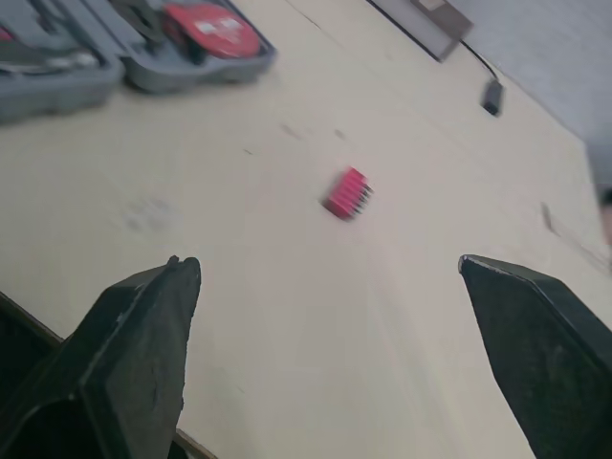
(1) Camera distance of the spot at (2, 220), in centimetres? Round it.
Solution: Somewhere near 15 cm.
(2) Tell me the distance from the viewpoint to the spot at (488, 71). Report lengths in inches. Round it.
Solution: Somewhere near 26 in.
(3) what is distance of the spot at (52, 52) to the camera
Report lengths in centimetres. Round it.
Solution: The depth is 20 cm.
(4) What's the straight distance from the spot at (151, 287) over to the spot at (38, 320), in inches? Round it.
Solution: Around 4 in.
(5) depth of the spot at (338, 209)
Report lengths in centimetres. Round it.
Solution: Close to 25 cm.
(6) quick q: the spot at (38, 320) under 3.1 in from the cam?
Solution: no
